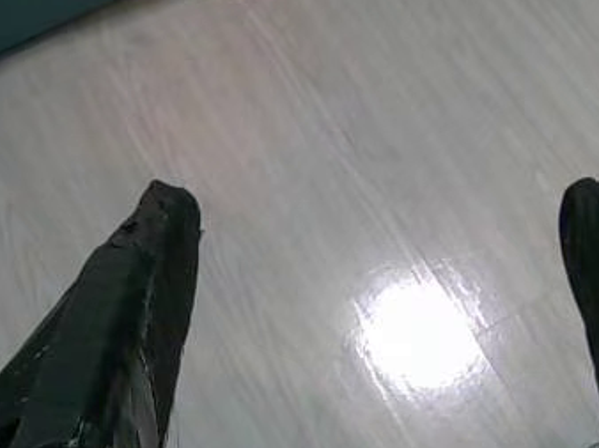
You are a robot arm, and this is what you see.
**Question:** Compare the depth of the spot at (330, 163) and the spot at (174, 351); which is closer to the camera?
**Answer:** The spot at (174, 351)

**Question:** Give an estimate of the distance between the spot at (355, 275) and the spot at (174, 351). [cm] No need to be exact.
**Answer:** About 62cm

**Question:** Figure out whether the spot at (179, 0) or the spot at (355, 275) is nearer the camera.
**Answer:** The spot at (355, 275)

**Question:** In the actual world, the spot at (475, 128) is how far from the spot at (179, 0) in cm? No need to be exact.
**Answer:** About 37cm

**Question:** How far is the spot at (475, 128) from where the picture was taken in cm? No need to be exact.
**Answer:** About 75cm

